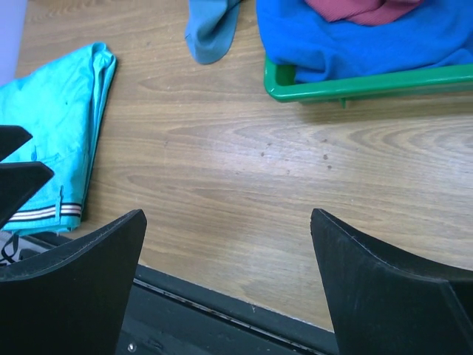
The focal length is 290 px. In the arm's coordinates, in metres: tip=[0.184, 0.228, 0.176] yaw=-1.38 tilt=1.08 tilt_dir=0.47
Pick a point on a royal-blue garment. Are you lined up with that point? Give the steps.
Royal-blue garment: at (431, 37)
Going straight down, the gripper lands at: (308, 218)
Gap right in the picture ≈ 0.113 m
Gap up in the picture ≈ 0.135 m
Picture right, in the arm's axes = (cos(yaw), sin(yaw)) = (cos(-1.38), sin(-1.38)) = (0.190, -0.982)
Picture up, in the arm's axes = (-sin(yaw), cos(yaw)) = (0.982, 0.190)
Move = gap right * picture right + gap up * picture up = 0.113 * (0.190, -0.982) + 0.135 * (0.982, 0.190) = (0.154, -0.085) m
Target = tip + move = (0.184, 0.228) + (0.154, -0.085) = (0.338, 0.143) m
Distance to move = sqrt(0.154^2 + (-0.085)^2) = 0.176 m
Lined up (within 0.02 m)? 0.176 >= 0.02, so no
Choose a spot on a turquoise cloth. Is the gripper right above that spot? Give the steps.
Turquoise cloth: at (56, 103)
Going straight down, the gripper lands at: (308, 218)
Gap right in the picture ≈ -0.384 m
Gap up in the picture ≈ 0.187 m
Picture right, in the arm's axes = (cos(yaw), sin(yaw)) = (cos(-1.38), sin(-1.38)) = (0.190, -0.982)
Picture up, in the arm's axes = (-sin(yaw), cos(yaw)) = (0.982, 0.190)
Move = gap right * picture right + gap up * picture up = -0.384 * (0.190, -0.982) + 0.187 * (0.982, 0.190) = (0.111, 0.413) m
Target = tip + move = (0.184, 0.228) + (0.111, 0.413) = (0.295, 0.641) m
Distance to move = sqrt(0.111^2 + 0.413^2) = 0.428 m
Lined up (within 0.02 m)? 0.428 >= 0.02, so no
